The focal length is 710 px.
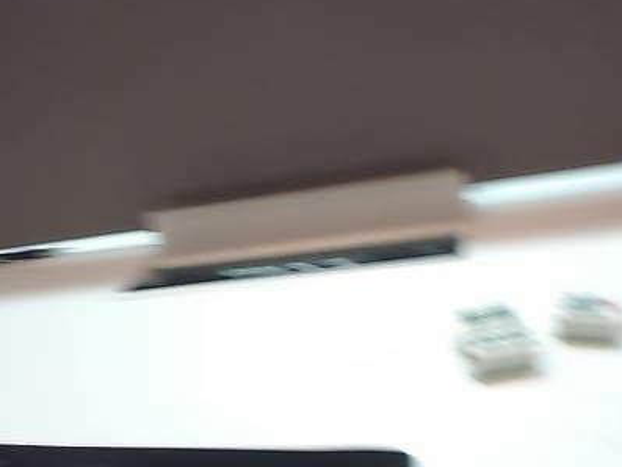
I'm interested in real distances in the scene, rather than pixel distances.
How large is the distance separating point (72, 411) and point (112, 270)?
1.019 ft

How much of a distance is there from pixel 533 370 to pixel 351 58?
0.397m

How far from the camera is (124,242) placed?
964 millimetres

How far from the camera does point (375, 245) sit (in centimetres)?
74.8

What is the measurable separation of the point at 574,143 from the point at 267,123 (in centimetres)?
32.9

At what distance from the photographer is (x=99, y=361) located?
0.649 meters

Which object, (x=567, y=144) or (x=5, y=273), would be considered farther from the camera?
(x=5, y=273)

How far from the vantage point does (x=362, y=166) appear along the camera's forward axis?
79.1 centimetres

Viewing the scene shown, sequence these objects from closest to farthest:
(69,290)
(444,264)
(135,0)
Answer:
1. (444,264)
2. (135,0)
3. (69,290)

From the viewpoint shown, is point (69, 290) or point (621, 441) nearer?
point (621, 441)

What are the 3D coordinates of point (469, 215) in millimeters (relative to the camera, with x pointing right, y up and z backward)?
(171, 20, -760)

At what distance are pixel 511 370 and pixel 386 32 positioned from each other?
387mm

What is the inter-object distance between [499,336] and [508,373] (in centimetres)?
2.6

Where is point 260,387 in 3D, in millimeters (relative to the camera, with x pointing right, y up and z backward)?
(-38, -117, -538)

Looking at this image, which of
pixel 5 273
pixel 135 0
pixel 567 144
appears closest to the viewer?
pixel 567 144

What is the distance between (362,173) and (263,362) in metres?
0.295

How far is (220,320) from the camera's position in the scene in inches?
26.24

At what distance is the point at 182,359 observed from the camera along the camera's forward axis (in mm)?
613

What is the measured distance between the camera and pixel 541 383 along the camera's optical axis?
18.04 inches

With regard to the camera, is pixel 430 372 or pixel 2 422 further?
pixel 2 422

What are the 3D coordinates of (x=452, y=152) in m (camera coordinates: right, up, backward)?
(0.151, 0.086, -0.758)

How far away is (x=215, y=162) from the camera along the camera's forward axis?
835 millimetres

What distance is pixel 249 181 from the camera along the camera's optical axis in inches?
32.89
